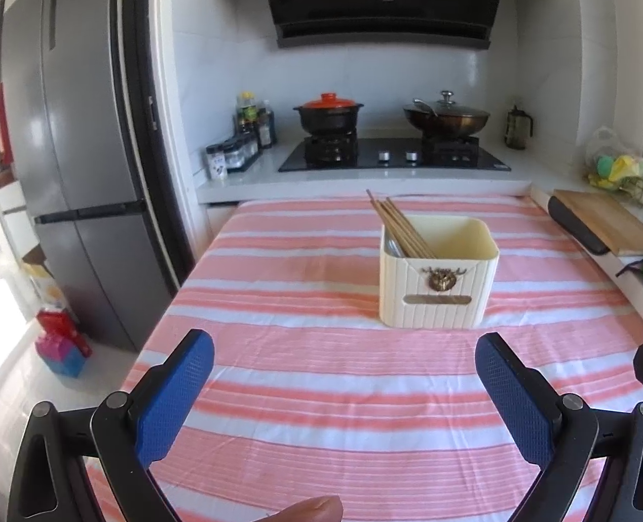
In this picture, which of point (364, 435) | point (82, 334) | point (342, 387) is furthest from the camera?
point (82, 334)

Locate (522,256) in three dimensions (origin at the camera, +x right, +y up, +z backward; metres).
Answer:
(0.407, 0.004, -0.542)

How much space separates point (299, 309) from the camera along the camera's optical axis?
19.47 inches

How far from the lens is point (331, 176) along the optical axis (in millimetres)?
865

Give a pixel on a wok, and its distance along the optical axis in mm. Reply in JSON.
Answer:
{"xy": [447, 118], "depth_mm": 855}

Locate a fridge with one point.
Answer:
[72,163]

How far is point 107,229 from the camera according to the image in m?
0.942

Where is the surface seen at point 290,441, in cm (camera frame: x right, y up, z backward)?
(-3.8, -20.3, -31.0)

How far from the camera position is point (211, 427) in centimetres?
32.5

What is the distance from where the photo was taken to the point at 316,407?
0.348 metres

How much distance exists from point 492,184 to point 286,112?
92.4cm

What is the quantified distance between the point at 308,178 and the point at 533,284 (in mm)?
637

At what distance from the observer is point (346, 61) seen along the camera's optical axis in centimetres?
112.4

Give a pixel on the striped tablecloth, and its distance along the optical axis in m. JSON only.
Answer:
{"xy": [320, 391], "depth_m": 0.366}

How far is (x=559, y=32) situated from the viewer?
0.629 metres

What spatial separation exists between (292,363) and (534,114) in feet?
4.248

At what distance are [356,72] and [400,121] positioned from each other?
0.290 meters

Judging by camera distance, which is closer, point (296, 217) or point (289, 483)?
point (289, 483)

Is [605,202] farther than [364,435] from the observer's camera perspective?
Yes

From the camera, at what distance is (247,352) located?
428 millimetres

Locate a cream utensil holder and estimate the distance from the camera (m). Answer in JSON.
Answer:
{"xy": [440, 280], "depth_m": 0.380}

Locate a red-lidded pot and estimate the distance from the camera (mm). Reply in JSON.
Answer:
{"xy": [328, 113], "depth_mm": 949}
